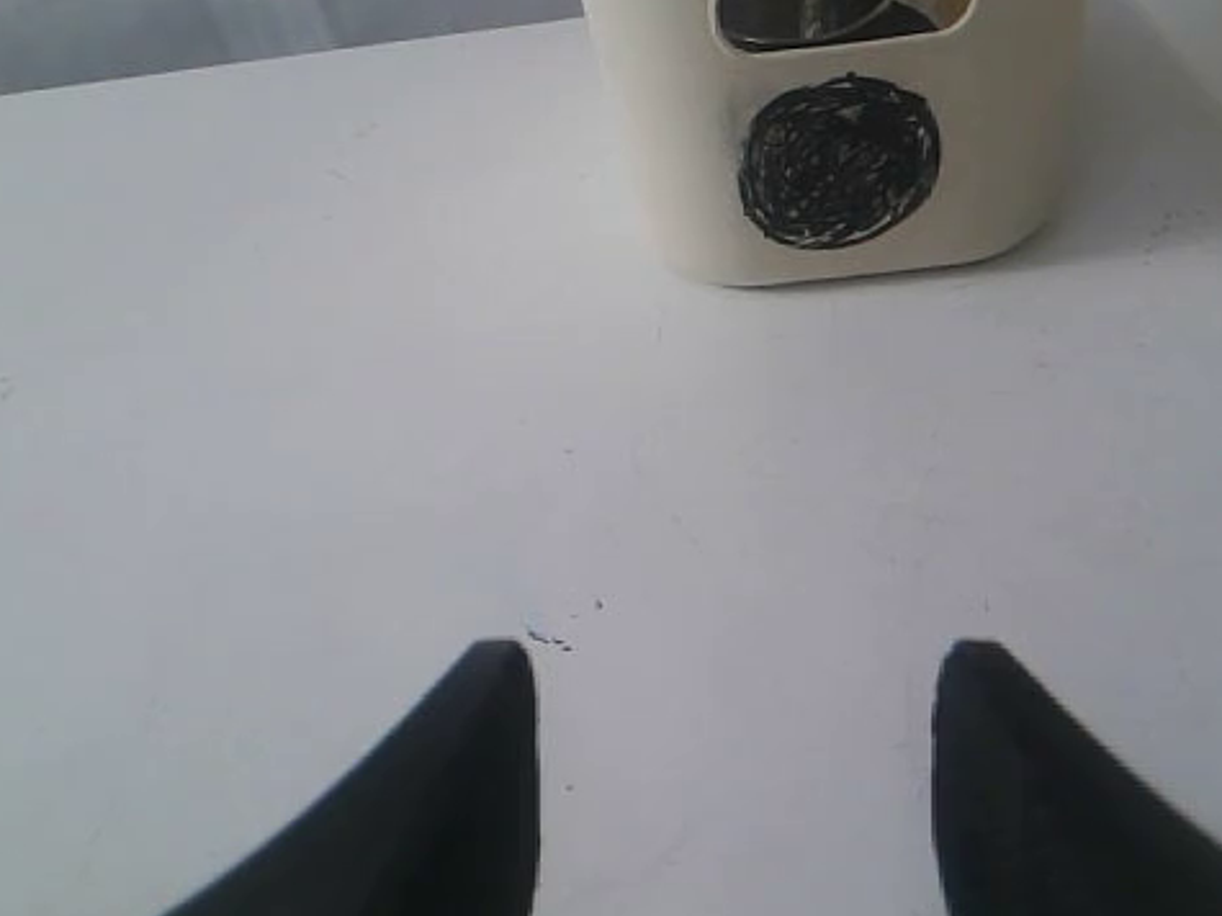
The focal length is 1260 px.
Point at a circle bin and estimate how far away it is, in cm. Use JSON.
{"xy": [675, 119], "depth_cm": 37.9}
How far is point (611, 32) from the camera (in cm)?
36.7
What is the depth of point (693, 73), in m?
0.364
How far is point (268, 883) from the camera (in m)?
0.077
